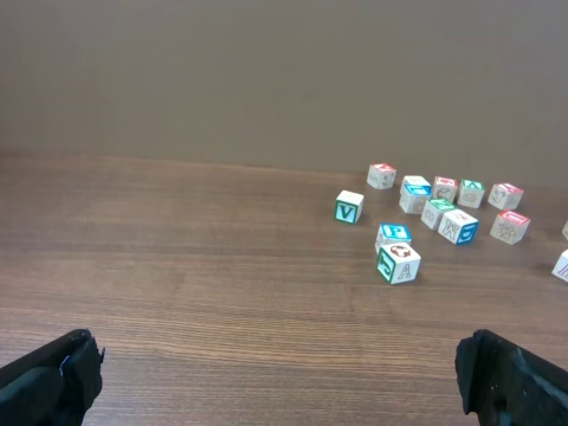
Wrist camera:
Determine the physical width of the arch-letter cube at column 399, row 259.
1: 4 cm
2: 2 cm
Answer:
1
